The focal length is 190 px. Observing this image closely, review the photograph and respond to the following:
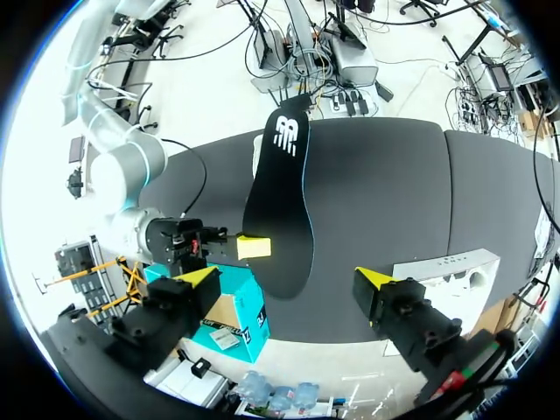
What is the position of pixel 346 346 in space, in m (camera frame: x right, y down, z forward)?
(0.584, 1.333, 1.290)

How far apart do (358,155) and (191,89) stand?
6.066 feet

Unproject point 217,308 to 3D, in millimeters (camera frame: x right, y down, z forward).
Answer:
(-256, 394, 596)

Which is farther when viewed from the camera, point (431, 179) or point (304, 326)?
point (304, 326)

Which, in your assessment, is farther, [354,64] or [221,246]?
[354,64]

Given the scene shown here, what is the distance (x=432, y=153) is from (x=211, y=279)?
548mm

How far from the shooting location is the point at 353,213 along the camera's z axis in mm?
443

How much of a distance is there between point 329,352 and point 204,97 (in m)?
2.715

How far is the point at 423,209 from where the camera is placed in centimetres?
38.8

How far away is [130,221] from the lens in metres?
0.216

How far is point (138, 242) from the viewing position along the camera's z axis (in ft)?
0.693

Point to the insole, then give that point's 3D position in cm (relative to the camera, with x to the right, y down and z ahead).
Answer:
(280, 201), at (-0.4, -0.5, 22.0)

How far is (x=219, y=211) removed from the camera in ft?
1.799

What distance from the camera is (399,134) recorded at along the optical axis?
38.6 cm

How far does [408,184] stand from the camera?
39.4cm

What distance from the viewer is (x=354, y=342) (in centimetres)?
47.5

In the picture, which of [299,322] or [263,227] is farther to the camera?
[299,322]

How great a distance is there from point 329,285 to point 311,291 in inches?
2.29
